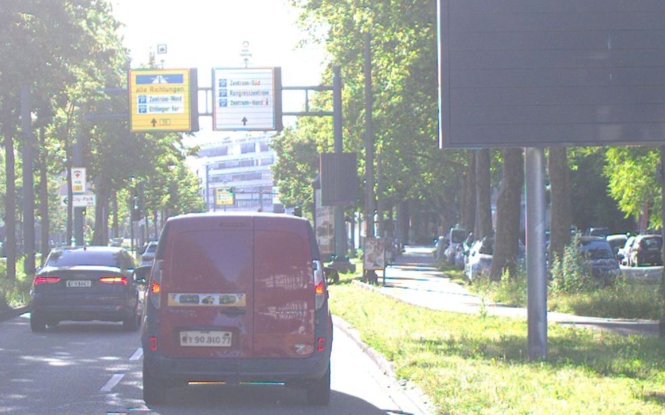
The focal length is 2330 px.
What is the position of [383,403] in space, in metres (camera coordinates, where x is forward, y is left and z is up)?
(22.05, -0.48, -1.85)

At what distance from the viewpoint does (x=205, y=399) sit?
22.3m

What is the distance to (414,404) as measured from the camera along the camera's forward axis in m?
22.1

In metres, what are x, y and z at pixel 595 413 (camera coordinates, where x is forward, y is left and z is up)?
(18.42, -2.07, -1.62)

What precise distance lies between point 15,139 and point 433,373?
35.9 meters

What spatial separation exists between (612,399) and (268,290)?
316 centimetres

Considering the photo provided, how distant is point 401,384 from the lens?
2478 centimetres

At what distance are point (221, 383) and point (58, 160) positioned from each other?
48.5m

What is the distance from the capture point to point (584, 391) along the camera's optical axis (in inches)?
818

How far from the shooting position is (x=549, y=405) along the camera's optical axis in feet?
63.8

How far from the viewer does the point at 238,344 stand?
67.4 ft

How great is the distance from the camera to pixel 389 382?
25.1m

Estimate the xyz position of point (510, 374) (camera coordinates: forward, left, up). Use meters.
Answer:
(23.69, -1.80, -1.69)

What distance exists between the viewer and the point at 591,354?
26.7m

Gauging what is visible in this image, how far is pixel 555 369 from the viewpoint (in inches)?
970

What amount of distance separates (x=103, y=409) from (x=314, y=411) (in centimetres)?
194
